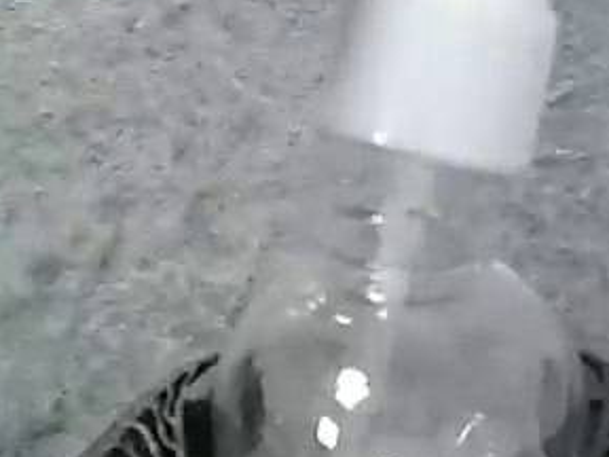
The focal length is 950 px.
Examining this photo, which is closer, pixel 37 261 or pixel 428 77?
pixel 428 77

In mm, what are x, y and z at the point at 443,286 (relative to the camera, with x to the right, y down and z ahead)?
(16, 7, 110)

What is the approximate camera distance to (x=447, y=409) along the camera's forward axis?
0.11m

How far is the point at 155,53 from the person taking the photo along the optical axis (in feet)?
1.14

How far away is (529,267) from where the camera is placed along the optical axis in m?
0.31

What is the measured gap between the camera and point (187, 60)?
1.131ft

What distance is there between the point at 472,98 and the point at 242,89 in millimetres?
237

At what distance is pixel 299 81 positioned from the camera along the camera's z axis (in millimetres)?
339

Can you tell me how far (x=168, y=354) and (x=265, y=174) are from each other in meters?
0.07

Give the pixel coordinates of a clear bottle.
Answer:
[381, 305]

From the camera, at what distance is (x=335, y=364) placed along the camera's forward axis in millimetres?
110

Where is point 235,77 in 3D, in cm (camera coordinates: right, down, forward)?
(-2.4, -5.3, 33.9)

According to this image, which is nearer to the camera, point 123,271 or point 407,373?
point 407,373

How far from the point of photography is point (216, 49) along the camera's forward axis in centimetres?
34.8

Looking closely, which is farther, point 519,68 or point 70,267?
point 70,267

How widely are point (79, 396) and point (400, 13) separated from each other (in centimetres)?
19.0

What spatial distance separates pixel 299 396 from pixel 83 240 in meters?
0.20

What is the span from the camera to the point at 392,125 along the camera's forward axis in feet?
0.34
